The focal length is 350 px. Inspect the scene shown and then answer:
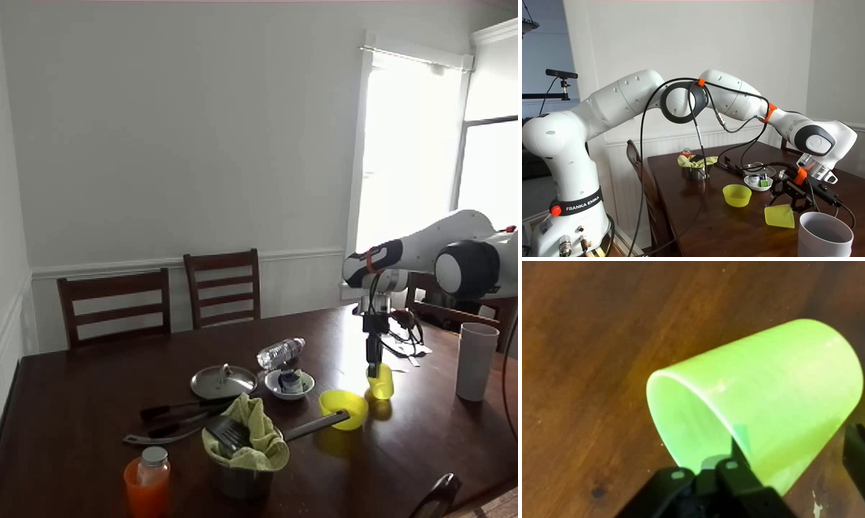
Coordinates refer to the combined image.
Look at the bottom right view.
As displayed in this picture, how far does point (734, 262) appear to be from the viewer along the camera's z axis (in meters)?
0.189

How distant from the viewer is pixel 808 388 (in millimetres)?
145

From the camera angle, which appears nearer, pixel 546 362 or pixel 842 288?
pixel 546 362

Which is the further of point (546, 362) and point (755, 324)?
point (755, 324)

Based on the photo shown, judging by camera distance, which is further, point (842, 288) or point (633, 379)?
point (842, 288)

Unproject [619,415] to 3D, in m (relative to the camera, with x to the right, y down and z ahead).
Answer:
(-0.035, 0.013, 0.174)

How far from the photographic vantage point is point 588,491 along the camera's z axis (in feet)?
0.564

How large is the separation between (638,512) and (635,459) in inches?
3.17

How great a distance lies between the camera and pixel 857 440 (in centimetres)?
14.3

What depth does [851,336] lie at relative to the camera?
226 mm

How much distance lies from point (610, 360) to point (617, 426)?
0.031 metres

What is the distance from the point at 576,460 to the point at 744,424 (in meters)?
0.085

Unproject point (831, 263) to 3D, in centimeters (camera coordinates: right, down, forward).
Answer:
(8.5, -7.8, 21.3)

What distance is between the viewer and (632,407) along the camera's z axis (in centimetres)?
17.6

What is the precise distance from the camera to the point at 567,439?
166 millimetres

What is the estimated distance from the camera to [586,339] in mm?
165

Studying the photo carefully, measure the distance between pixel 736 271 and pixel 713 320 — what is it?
29 millimetres
